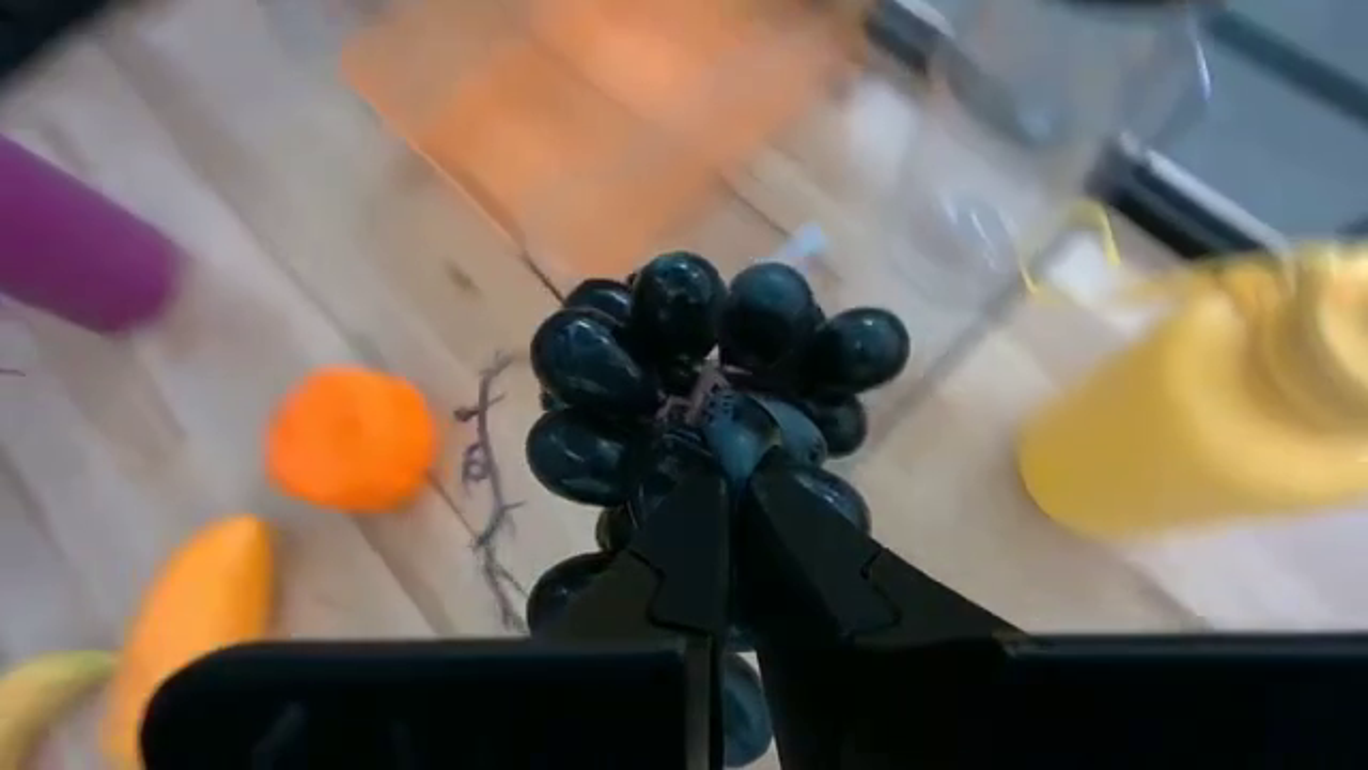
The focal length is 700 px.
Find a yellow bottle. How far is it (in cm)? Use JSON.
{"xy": [1208, 430], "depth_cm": 20.3}
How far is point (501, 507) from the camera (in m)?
0.357
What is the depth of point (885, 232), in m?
0.380
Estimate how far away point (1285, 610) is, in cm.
30.3
